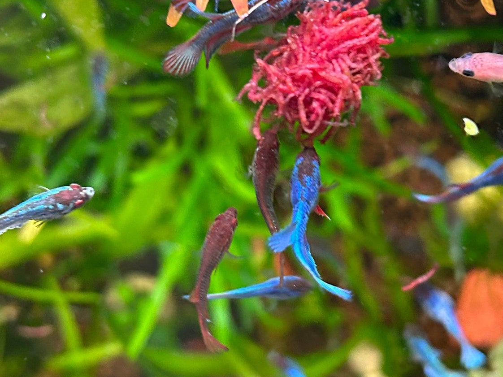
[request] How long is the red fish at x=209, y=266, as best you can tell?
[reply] Roughly 3.5cm.
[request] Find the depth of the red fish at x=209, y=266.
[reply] Roughly 13.3cm.
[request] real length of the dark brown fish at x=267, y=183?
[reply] Roughly 3.8cm.
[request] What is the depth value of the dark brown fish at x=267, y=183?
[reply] Roughly 13.0cm.
